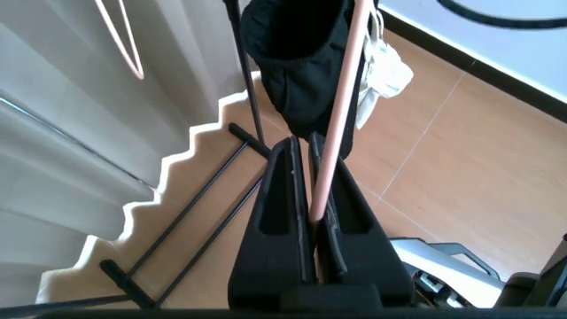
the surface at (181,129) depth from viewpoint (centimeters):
119.0
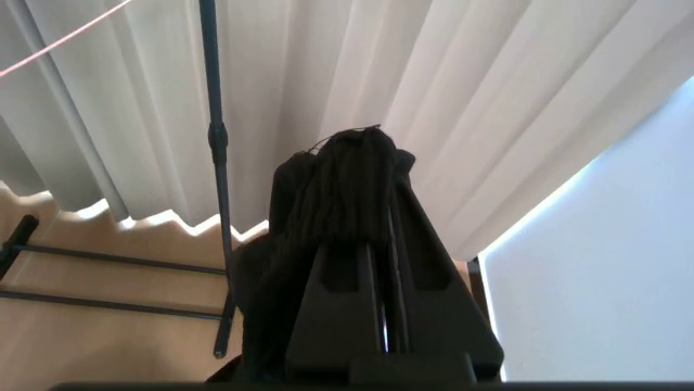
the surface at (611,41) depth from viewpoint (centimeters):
71.8
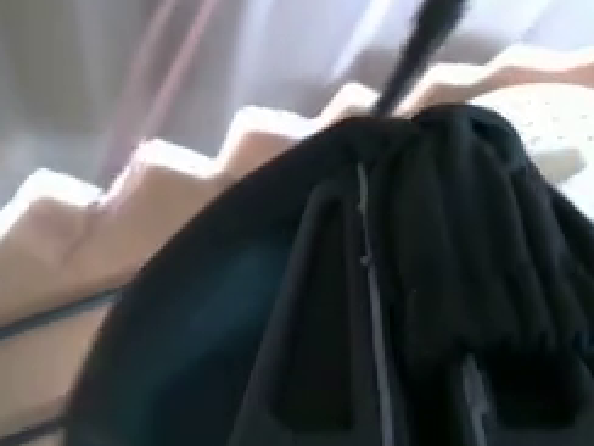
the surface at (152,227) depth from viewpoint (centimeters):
136.3
